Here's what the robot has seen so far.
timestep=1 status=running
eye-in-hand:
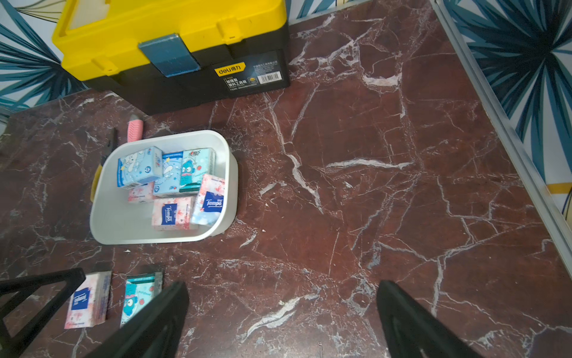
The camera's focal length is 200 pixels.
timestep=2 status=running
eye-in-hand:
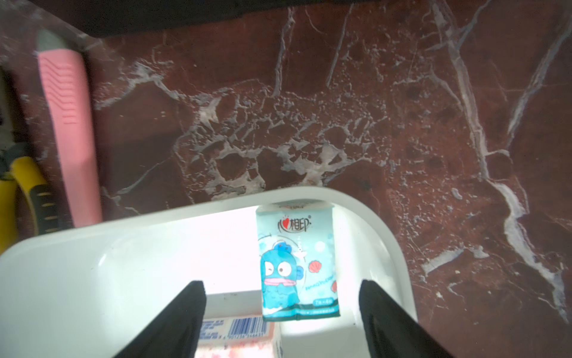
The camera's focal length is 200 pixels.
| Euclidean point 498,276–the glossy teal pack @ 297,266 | 160 millimetres |
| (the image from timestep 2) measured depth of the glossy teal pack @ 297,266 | 134 millimetres |
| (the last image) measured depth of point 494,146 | 151 millimetres |
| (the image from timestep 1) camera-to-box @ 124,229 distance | 366 millimetres |
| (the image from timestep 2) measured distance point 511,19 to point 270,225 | 222 millimetres |
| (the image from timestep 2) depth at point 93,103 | 175 millimetres |
